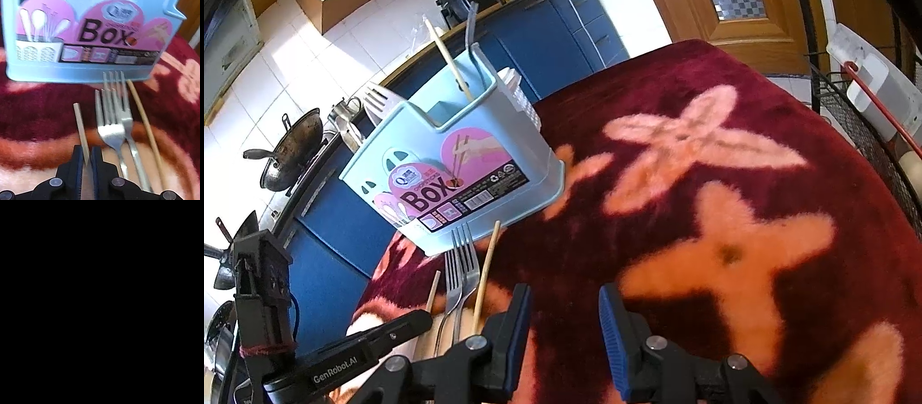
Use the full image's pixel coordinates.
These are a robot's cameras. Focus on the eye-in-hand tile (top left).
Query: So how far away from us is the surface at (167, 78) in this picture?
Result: Approximately 0.244 metres
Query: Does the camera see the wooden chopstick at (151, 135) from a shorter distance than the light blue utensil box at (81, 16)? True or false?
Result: False
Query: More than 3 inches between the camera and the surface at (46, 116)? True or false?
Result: True
